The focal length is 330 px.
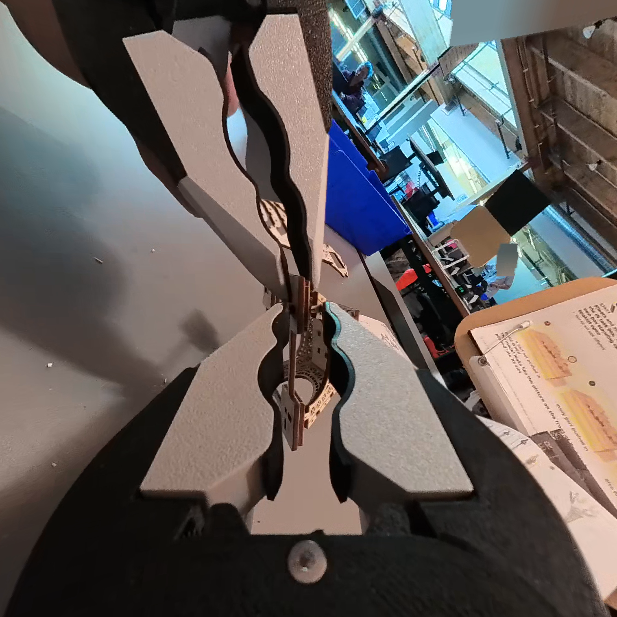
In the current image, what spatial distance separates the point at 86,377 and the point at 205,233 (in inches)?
6.72

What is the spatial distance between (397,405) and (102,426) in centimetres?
12.8

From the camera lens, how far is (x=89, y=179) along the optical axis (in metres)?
0.218

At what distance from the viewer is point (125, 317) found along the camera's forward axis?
0.584 ft

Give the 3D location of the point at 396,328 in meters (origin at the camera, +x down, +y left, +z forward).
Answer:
(0.042, -0.158, 0.594)

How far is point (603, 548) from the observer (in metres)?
0.258

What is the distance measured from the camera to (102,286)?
17.8 centimetres

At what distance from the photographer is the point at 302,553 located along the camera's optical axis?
49 mm

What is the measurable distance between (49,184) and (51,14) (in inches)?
3.65

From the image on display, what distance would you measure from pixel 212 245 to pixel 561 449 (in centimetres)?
41.2

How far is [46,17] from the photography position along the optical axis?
0.126 m

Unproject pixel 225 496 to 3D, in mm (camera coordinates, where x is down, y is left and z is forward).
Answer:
(38, 17, 62)

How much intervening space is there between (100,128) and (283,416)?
25.5cm

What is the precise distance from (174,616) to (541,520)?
62 mm

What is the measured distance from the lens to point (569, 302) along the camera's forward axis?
1.437ft

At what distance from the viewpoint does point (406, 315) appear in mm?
720

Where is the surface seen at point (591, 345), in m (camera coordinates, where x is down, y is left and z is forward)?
(0.048, -0.347, 0.402)

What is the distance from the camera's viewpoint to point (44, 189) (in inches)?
7.34
